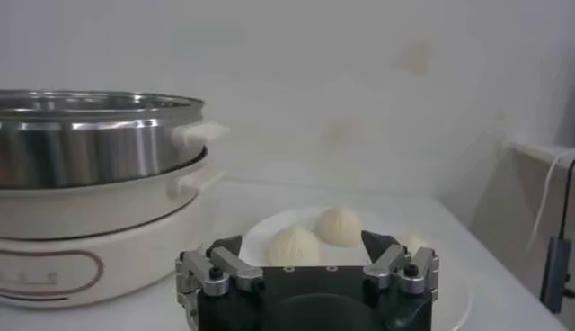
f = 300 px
(1) Order the surface at (289, 151) and the surface at (55, 93) by distance to the camera: which is closest?
Solution: the surface at (55, 93)
(2) Estimate the camera's range to the surface at (559, 110). Answer in cm.
Solution: 64.6 centimeters
(3) does the surface at (277, 107) sit further than 170 centimeters away from the lens
Solution: no
(4) I need to know which is nearer the camera, the surface at (296, 258) or the surface at (193, 95).
Solution: the surface at (296, 258)
